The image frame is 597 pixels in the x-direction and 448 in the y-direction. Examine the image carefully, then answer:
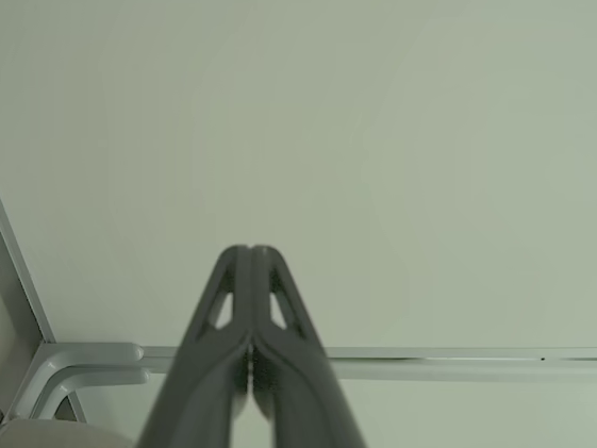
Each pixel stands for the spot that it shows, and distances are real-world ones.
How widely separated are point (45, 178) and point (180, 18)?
0.992 ft

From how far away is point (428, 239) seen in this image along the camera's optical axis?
76.7cm

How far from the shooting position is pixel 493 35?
0.599 m

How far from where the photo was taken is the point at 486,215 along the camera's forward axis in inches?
29.16

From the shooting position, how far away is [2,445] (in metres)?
0.630

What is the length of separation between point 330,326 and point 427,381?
7.94 inches

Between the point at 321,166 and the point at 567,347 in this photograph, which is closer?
the point at 321,166

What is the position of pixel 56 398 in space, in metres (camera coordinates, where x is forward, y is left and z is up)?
(0.904, 0.442, -0.322)

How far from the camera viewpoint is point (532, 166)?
27.29 inches

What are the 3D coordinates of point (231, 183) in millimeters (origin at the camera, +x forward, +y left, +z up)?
(711, 91, 57)

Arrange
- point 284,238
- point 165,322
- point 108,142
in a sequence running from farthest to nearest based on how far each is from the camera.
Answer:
point 165,322 → point 284,238 → point 108,142

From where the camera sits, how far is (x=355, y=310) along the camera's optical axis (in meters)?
0.847

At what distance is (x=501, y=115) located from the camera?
0.654 meters

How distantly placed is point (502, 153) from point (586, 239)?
197mm

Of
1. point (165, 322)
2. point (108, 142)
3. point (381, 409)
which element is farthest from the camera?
point (381, 409)

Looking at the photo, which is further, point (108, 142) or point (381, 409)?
point (381, 409)

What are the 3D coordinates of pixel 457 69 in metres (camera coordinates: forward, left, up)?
(0.622, -0.181, 0.178)

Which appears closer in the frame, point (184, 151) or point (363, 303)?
point (184, 151)

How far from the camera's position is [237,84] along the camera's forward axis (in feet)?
2.072

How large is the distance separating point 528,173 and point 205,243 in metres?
0.444

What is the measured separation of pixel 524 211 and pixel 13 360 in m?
0.871

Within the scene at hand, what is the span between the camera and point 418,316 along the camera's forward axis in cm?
85.4

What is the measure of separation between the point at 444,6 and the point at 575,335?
1.910 feet
